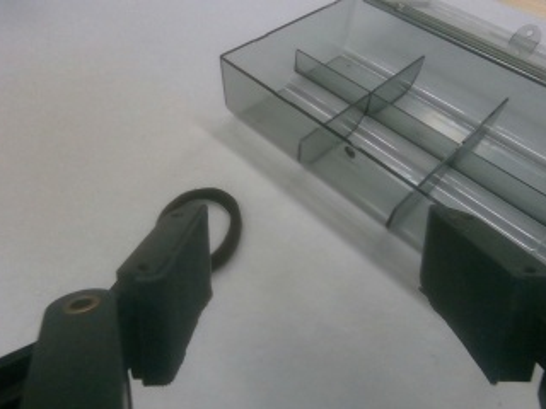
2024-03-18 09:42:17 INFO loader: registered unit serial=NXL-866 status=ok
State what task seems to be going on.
The gripper seems to be about to pick up the dark ring, perhaps to put it in the clear divided box.
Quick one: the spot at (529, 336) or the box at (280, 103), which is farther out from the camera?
box at (280, 103)
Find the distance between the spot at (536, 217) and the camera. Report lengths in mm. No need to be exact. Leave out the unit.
186
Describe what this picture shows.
A clear plastic box with inner dividers and a dark ring-shaped object sit on a white surface, with two dark gripper fingers in the foreground.
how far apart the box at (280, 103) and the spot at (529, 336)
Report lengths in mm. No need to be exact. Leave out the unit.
143
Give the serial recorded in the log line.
NXL-866
